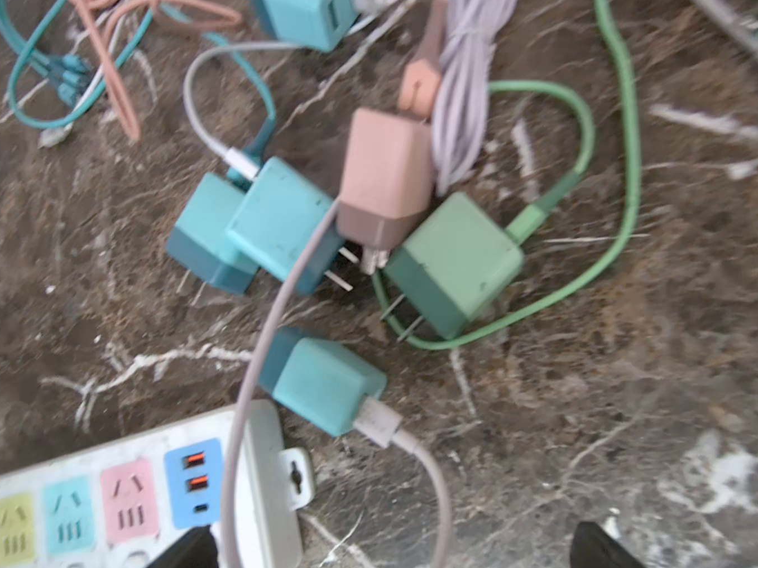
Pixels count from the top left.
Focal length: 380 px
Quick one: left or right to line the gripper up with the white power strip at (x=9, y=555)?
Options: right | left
left
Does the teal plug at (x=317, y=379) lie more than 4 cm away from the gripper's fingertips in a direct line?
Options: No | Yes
Yes
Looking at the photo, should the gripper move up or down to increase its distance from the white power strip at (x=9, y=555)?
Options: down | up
up
